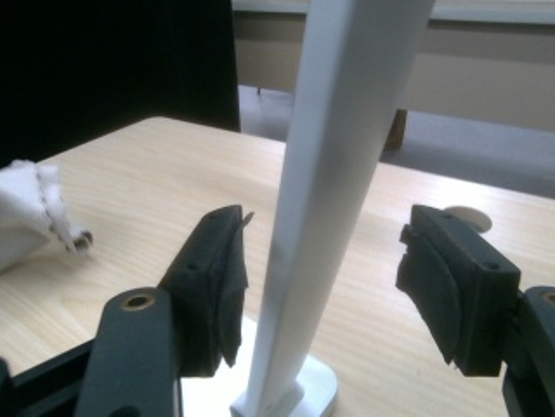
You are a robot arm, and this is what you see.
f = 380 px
lens-to-point at (51, 117) distance: 39 inches
lens-to-point at (512, 136) distance: 82 inches
lens-to-point at (84, 96) distance: 41 inches
lens-to-point at (304, 397) distance: 8 inches
lens-to-point at (44, 327) distance: 12 inches
lens-to-point at (366, 294) distance: 12 inches
depth reading for the point at (110, 86): 43 inches
